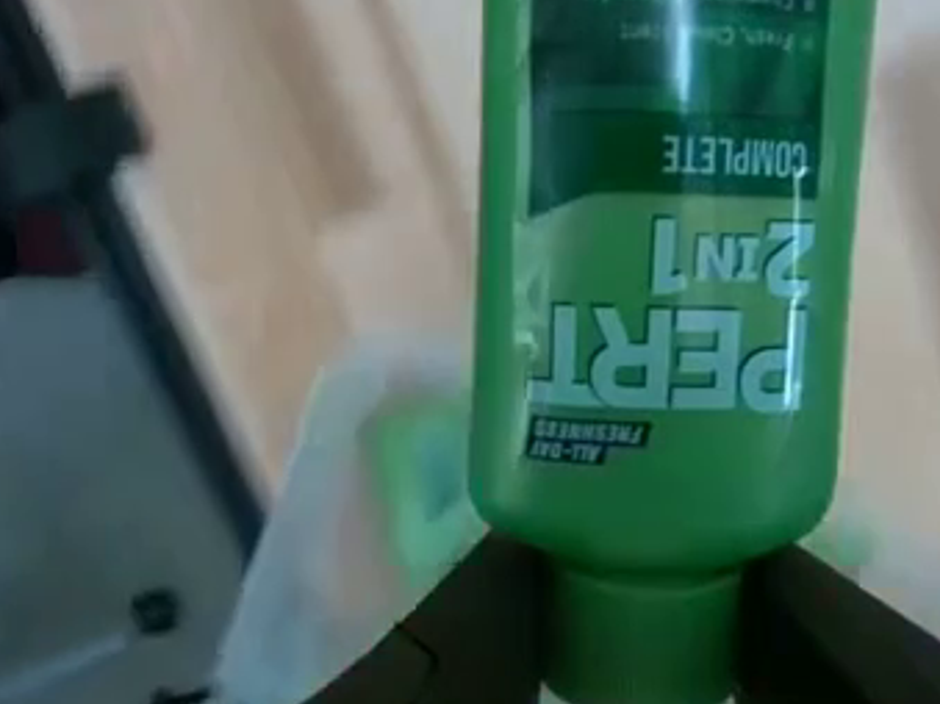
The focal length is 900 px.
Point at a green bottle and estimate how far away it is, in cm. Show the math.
Pixel: (664, 206)
Opposite edges: (478, 304), (847, 314)
Span in pixels = sqrt((847 - 478)**2 + (314 - 304)**2) = 369 px
Physical span ~ 3.5 cm
Distance from the camera = focal length * physical span / span in pixels = 900 * 3.5 / 369 = 8.5 cm
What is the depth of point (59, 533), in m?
1.098
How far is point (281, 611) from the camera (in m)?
0.321
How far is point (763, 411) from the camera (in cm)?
8.2
